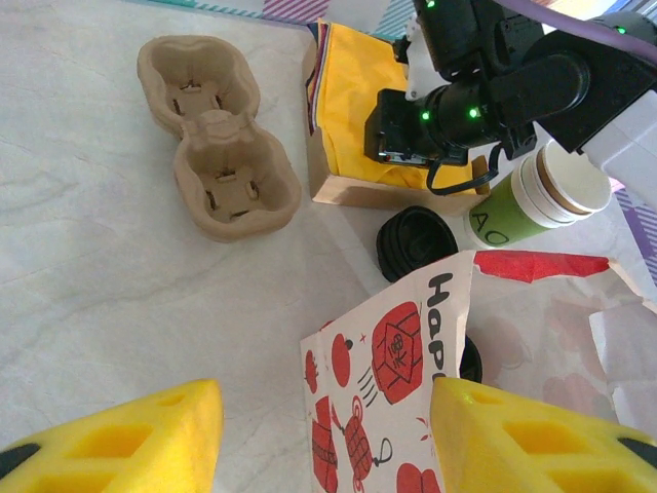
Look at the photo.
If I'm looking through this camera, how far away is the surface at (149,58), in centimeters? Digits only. 37.2
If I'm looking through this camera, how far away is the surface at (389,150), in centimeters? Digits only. 37.9
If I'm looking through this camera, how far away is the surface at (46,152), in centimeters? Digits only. 36.9
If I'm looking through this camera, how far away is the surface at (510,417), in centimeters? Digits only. 7.1
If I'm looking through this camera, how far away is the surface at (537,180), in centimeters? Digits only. 40.3
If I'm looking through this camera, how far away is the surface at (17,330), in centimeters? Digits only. 31.4
